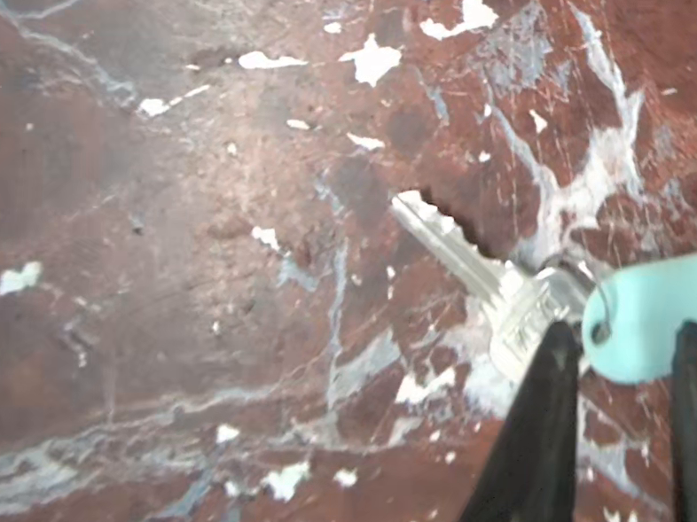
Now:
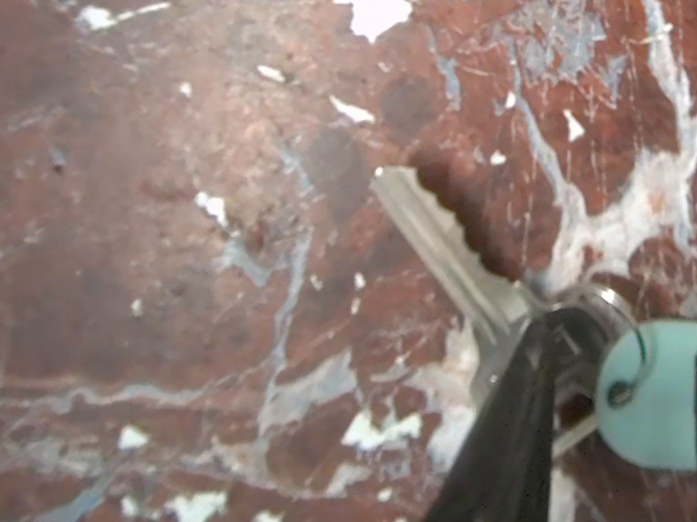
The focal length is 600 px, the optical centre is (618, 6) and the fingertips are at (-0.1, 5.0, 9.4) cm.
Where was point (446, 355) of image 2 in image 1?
[467, 316]
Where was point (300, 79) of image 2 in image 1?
[321, 124]
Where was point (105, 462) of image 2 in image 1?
[208, 456]
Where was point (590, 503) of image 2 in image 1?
[595, 409]
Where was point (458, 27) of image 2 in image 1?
[438, 62]
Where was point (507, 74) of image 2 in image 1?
[482, 90]
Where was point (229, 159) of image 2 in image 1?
[274, 197]
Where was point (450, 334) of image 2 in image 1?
[468, 299]
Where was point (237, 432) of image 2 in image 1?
[310, 410]
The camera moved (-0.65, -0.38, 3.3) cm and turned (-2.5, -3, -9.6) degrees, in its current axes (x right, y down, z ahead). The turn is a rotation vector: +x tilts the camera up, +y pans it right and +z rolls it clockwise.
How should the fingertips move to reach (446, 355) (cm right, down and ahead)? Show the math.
In image 1: (467, 316)
Lens distortion: small
Without the rotation = (467, 316) rotated by (2.5, 3, 9.6) degrees = (457, 254)
Parallax in y = 254 - 355 = -101 px
Pixels from centre = 254 - 6 = 248 px
Depth = (focal length · move down - pixels from centre · move ahead) / parallax = (600 · (-0.38) - 248 · 3.3) / (-101) = (-228 - 818.4) / (-101) = -1046.4 / (-101) = 10.4 cm
Right of the camera ≈ -3.0 cm
Down from the camera ≈ 5.7 cm
From the fingertips = (right, down, depth) - fingertips = (-3.0, 5.7, 10.4) - (-0.1, 5.0, 9.4) = (-2.9, 0.7, 1.0) cm
Between the fingers? maybe
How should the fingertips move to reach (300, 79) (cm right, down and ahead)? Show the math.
In image 1: (321, 124)
Lens distortion: small
Without the rotation = (321, 124) rotated by (2.5, 3, 9.6) degrees = (348, 48)
Parallax in x = 348 - 300 = 48 px
Pixels from centre = 348 - 618 = -270 px
Depth = (focal length · move right - pixels from centre · move ahead) / parallax = (600 · (-0.65) - (-270) · 3.3) / 48 = (-390 - (-891)) / 48 = 501 / 48 = 10.4 cm
Right of the camera = (x - centre x) · depth / focal length = (300 - 618) · 10.4 / 600 = -5.5 cm
Down from the camera = (y - centre y) · depth / focal length = (79 - 6) · 10.4 / 600 = 1.3 cm
From the fingertips = (right, down, depth) - fingertips = (-5.5, 1.3, 10.4) - (-0.1, 5.0, 9.4) = (-5.4, -3.7, 1.0) cm
Between the fingers? no
